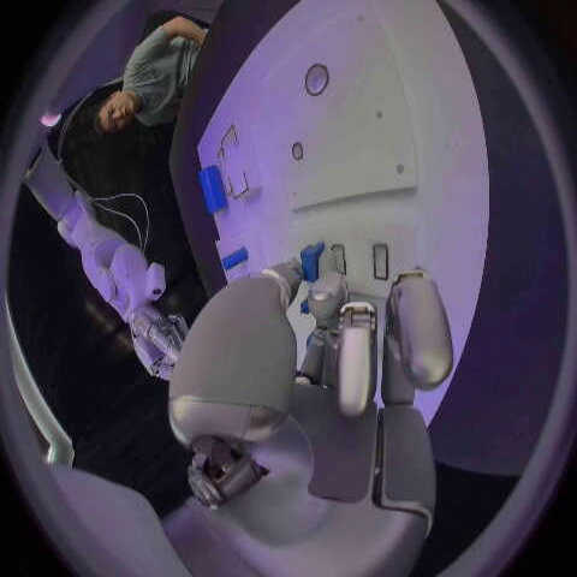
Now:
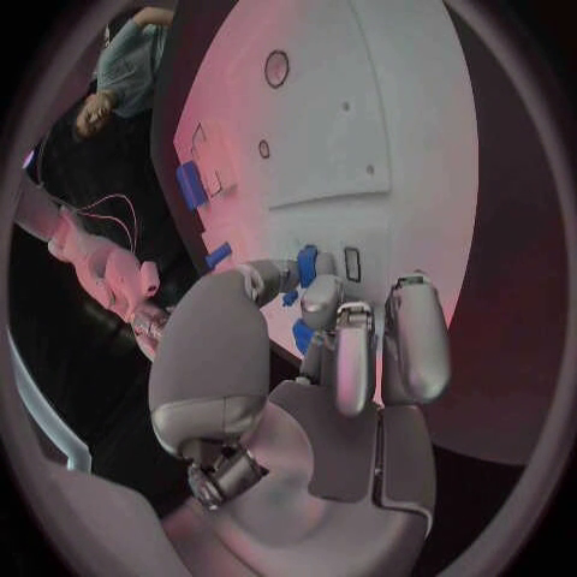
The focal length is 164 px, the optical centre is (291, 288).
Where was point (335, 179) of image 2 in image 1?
[367, 178]
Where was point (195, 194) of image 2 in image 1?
[215, 197]
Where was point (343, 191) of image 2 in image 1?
[374, 189]
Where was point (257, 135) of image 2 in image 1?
[292, 137]
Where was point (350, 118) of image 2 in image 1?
[382, 124]
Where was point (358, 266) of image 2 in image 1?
[386, 263]
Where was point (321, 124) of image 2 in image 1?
[356, 129]
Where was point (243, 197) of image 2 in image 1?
[268, 200]
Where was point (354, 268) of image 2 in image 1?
[381, 266]
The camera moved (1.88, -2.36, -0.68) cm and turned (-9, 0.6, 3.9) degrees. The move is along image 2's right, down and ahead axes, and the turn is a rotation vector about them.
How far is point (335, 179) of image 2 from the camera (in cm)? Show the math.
In image 1: (367, 178)
Lens distortion: too large to triangulate
Estimated depth: about 9.2 cm
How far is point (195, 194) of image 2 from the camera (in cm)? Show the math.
In image 1: (215, 197)
Lens distortion: too large to triangulate
Estimated depth: about 19.9 cm
